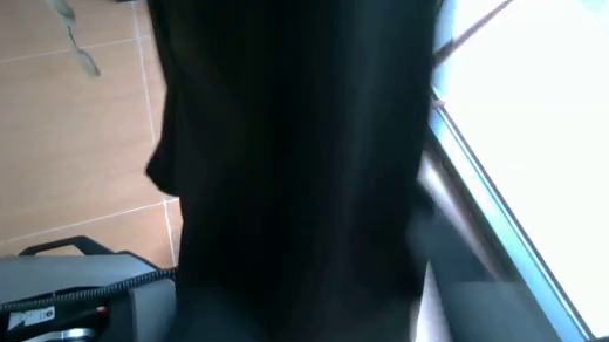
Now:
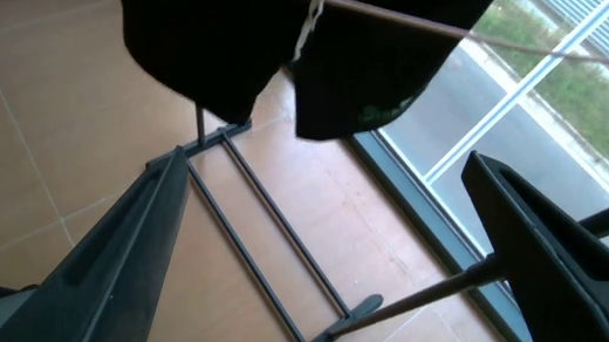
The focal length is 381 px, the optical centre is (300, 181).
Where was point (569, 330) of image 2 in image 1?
on the gripper
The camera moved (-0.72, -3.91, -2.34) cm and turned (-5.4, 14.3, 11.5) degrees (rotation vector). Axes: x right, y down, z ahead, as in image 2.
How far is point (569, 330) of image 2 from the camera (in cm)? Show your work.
In image 1: it moves with the camera, so can't triangulate
Depth by eye ~ 10.8 cm
